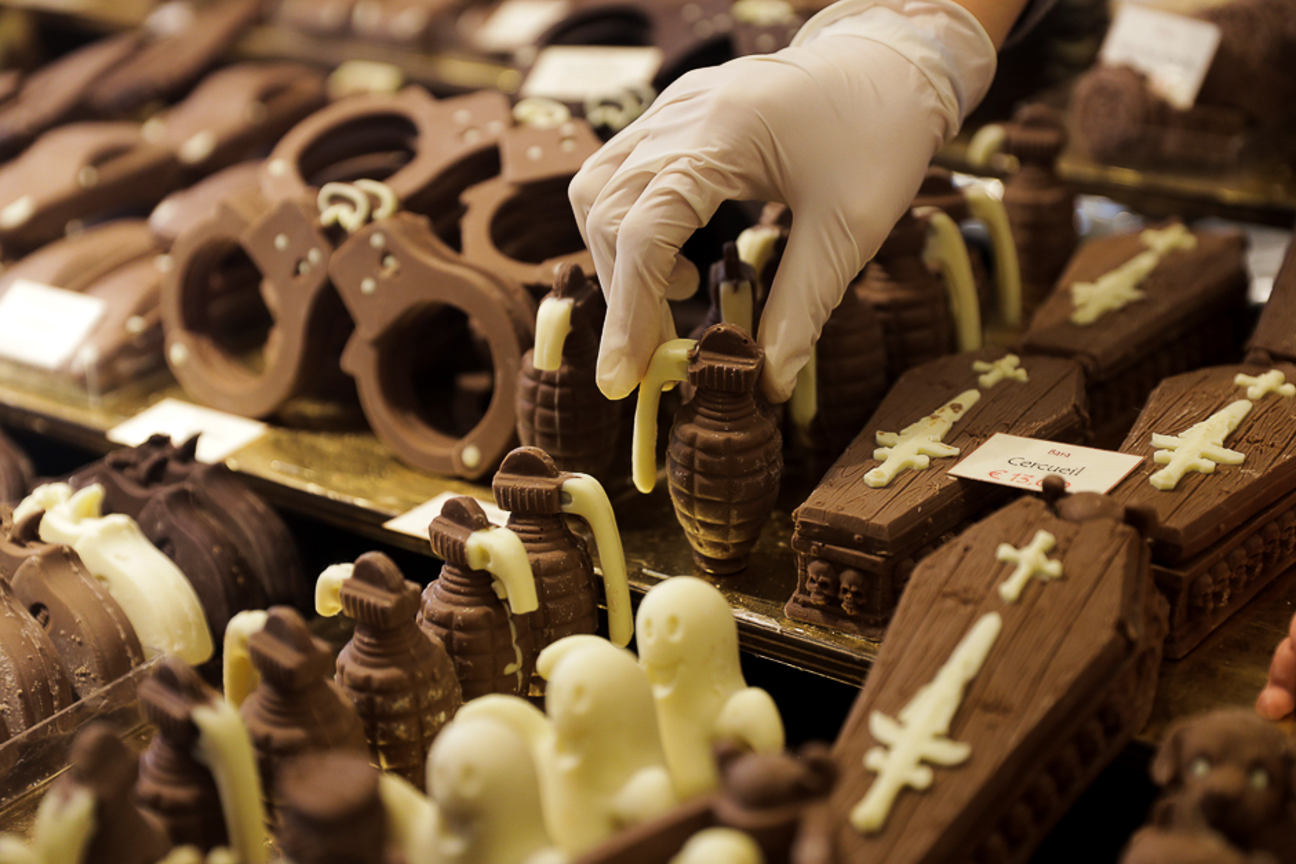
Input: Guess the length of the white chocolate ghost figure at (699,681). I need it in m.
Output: 0.056 m
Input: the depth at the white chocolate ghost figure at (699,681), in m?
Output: 0.539 m
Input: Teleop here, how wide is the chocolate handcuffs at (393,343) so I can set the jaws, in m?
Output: 0.072 m
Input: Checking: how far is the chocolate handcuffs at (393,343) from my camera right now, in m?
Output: 0.764 m
